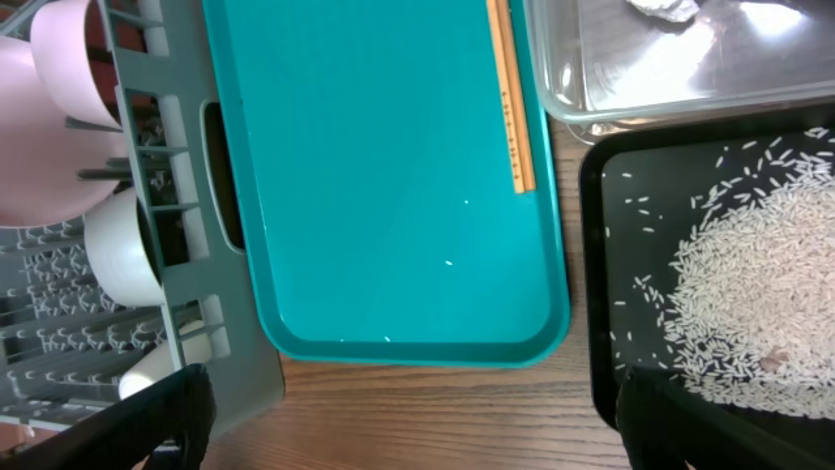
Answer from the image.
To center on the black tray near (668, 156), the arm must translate right.
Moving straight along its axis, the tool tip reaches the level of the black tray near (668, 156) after 18.9 cm.
